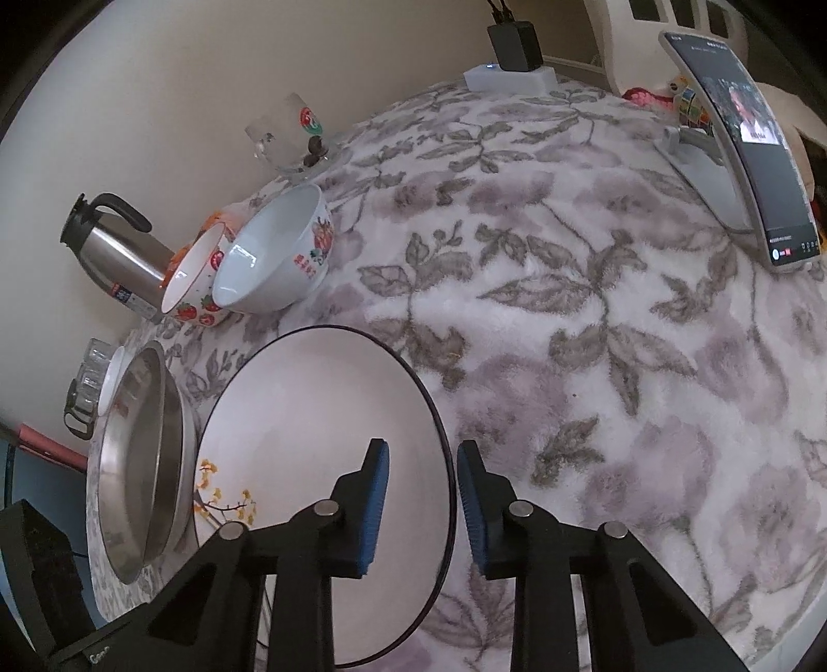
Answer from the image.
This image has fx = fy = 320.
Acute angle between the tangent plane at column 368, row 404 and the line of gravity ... 62°
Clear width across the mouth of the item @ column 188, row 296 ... 108 millimetres
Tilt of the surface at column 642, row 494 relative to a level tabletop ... 0°
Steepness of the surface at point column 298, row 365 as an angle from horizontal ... 39°
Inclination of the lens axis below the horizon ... 52°
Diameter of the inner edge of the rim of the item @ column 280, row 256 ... 108 millimetres
